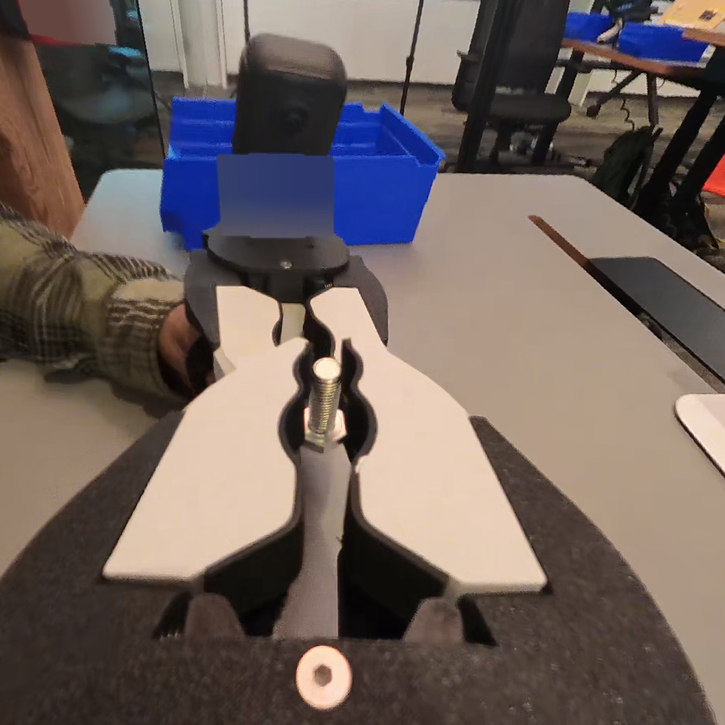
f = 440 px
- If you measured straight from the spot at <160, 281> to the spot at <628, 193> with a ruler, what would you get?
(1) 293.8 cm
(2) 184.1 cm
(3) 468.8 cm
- 1
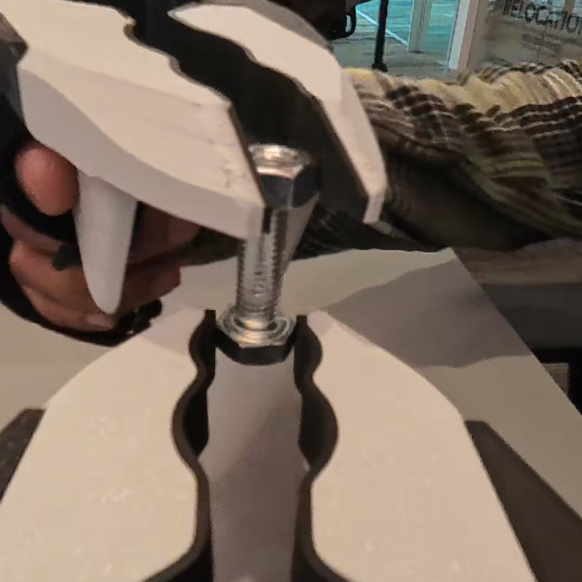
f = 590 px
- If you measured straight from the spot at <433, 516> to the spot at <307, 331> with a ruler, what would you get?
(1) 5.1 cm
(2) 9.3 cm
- 1
